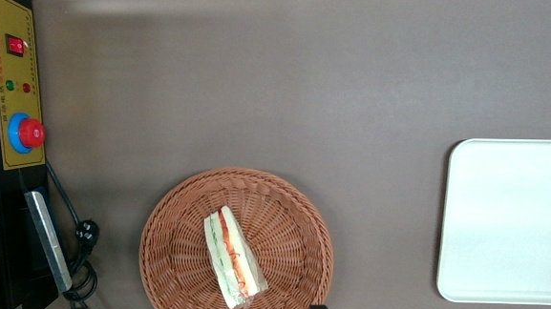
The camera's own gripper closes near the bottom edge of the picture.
Query: What about the basket at pixel (286, 235), within 0.22 meters of the jaw tips? Return JSON.
Result: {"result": false}
